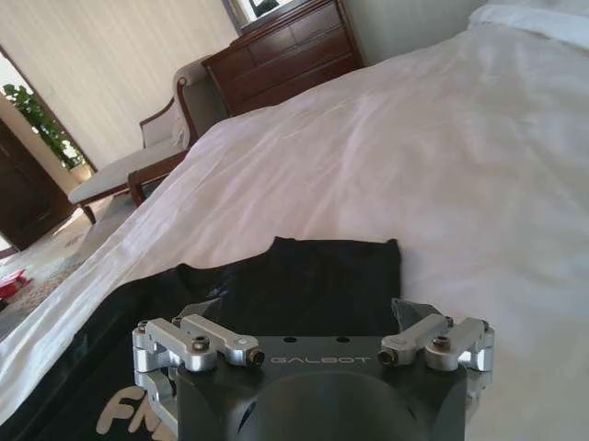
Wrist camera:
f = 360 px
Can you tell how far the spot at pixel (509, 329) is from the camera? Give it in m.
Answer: Around 0.279 meters
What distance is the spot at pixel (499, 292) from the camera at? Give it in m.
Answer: Around 0.307 meters
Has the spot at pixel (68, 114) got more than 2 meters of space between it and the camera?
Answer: Yes
